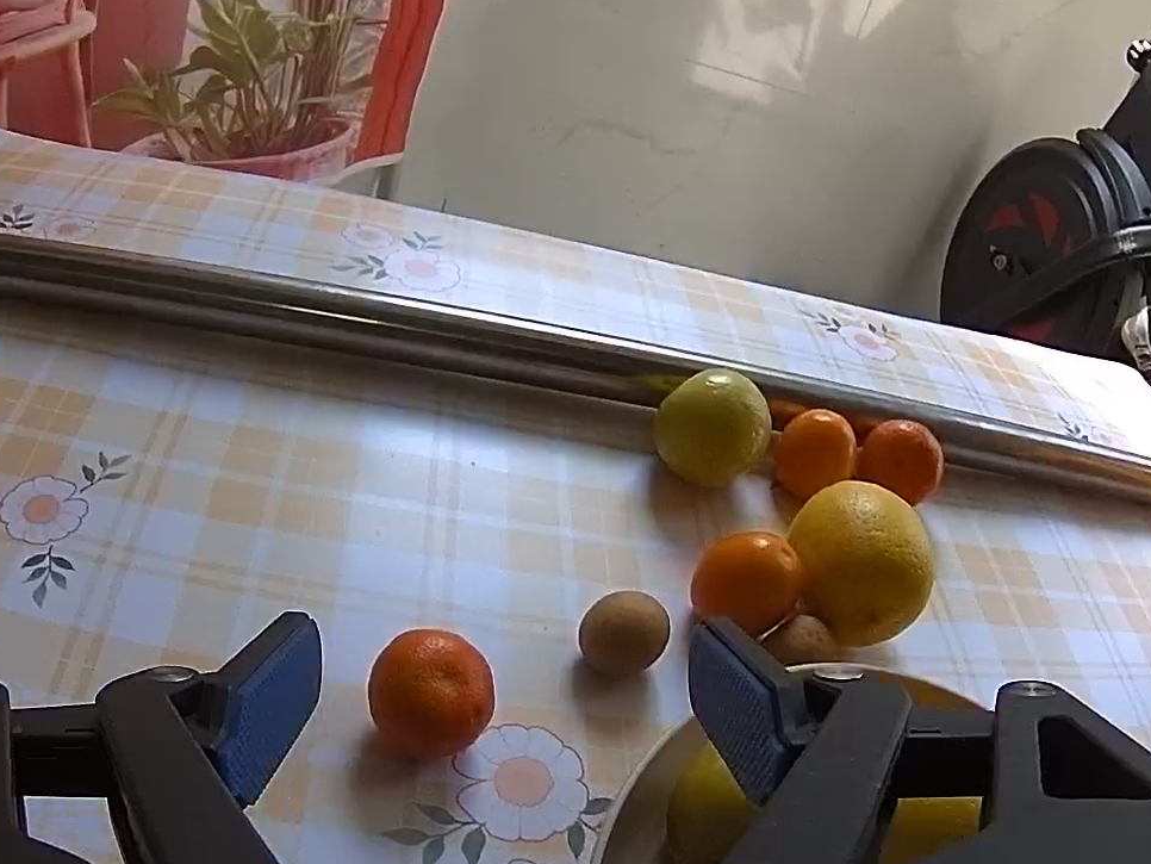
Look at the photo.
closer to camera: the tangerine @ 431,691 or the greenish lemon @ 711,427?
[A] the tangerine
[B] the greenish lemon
A
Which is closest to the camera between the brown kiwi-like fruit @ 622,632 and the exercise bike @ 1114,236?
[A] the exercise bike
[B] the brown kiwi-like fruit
B
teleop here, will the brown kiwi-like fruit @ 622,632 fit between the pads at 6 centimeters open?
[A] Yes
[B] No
A
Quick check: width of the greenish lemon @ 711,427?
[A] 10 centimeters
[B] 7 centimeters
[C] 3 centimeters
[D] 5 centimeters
D
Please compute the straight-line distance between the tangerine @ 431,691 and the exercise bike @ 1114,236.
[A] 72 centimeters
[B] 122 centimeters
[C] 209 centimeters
B
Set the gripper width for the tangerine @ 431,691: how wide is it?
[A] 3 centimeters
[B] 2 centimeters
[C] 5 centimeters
A
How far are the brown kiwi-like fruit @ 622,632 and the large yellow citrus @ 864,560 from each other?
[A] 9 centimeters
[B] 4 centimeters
A
